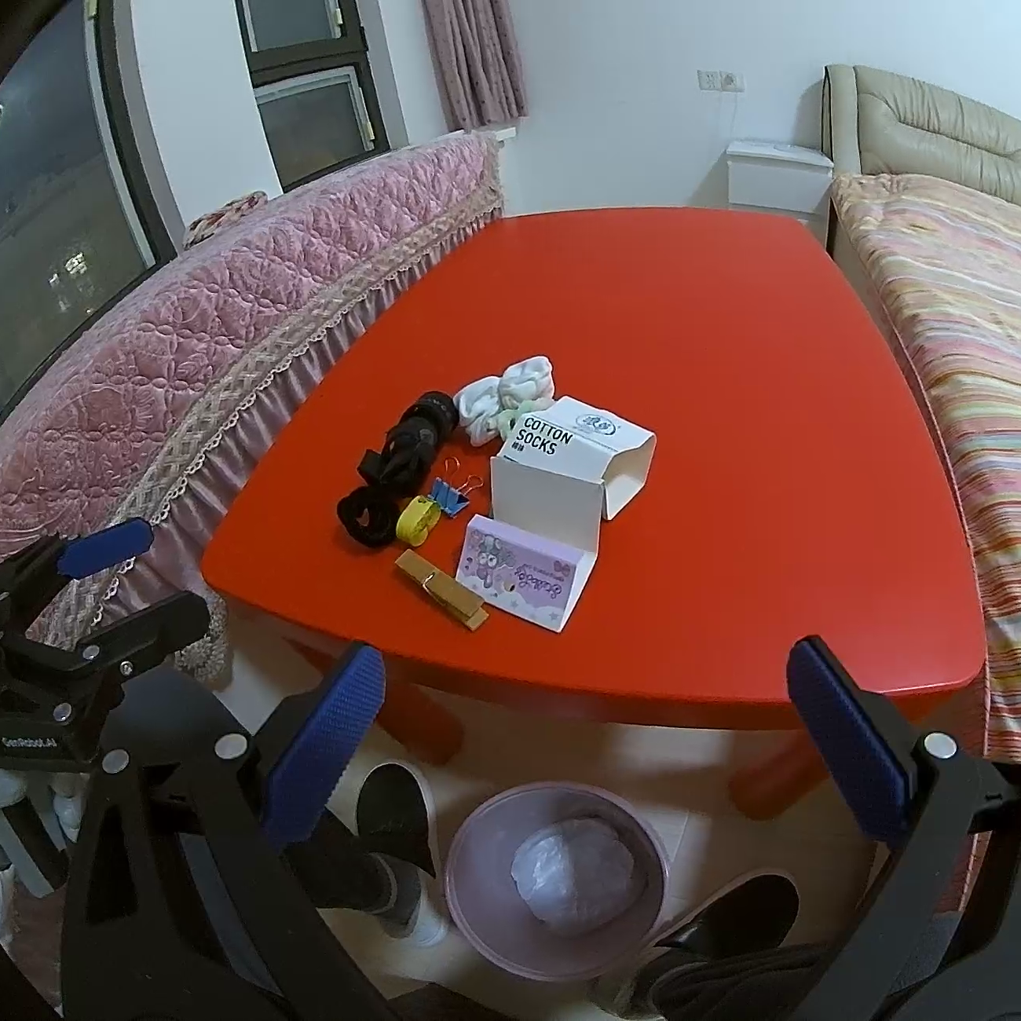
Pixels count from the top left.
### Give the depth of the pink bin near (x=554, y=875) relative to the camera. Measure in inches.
19.0 in

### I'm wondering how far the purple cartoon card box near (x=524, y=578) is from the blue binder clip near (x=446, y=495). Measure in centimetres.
8.5 cm

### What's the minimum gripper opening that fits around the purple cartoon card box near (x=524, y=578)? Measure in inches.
1.7 in

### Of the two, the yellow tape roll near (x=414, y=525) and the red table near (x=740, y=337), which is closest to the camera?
the yellow tape roll

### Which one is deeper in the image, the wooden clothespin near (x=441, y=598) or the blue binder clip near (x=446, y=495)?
the blue binder clip

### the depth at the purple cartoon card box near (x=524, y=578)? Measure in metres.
0.232 m

